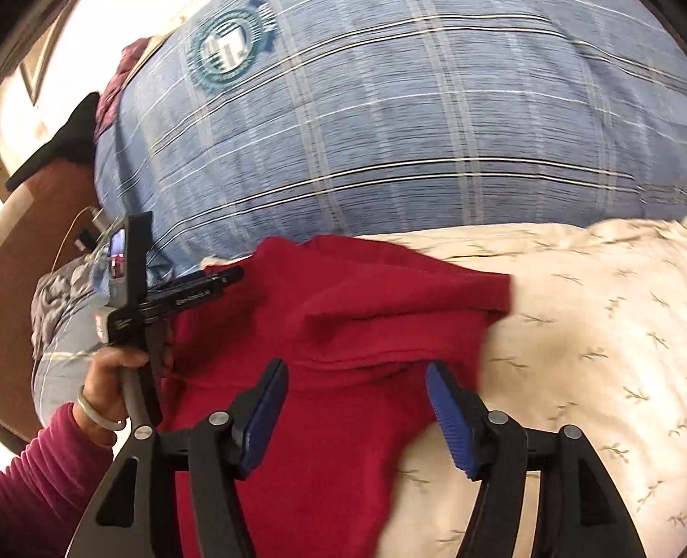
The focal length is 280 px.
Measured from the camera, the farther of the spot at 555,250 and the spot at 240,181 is the spot at 240,181.
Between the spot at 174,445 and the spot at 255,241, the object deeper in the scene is the spot at 255,241.
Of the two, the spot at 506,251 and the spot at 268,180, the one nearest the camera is the spot at 506,251.
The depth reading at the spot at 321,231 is 326 millimetres.
